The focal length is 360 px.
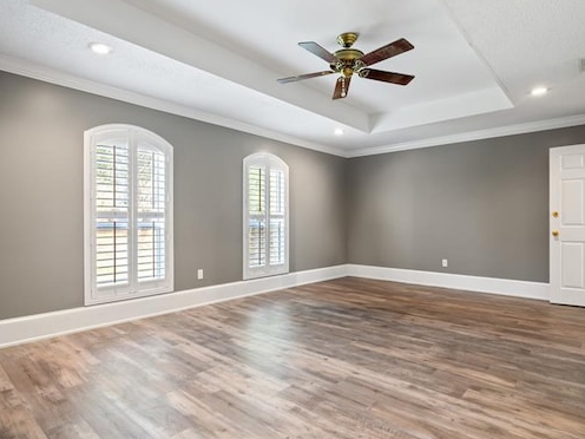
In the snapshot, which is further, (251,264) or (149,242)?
(251,264)

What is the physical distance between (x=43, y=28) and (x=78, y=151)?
1300 mm

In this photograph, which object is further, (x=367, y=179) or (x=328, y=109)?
(x=367, y=179)

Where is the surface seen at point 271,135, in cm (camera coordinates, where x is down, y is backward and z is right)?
(-141, -593, -36)

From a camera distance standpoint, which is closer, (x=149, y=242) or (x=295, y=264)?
(x=149, y=242)

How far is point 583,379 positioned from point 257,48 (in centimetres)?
393

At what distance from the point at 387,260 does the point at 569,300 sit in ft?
9.22

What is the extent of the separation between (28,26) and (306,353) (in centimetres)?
347

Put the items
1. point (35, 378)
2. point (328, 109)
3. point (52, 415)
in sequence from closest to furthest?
point (52, 415) < point (35, 378) < point (328, 109)

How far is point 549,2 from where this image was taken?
8.26 feet

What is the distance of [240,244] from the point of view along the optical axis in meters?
5.47

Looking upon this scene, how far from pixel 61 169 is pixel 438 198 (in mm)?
5743

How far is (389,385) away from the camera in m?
2.55

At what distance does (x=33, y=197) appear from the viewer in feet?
11.2

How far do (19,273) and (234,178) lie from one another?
9.59 ft

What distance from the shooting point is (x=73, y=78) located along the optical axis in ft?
11.9

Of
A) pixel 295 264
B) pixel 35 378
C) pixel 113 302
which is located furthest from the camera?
pixel 295 264

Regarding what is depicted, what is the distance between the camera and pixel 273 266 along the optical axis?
6004 millimetres

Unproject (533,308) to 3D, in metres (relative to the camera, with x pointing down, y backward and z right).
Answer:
(1.18, -4.88, 3.19)

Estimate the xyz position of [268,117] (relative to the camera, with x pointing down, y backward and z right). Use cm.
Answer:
(-147, -511, -36)

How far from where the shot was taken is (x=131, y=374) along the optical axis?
8.71ft

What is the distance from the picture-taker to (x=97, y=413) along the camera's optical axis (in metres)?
2.12

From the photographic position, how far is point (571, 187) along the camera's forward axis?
5.09 meters
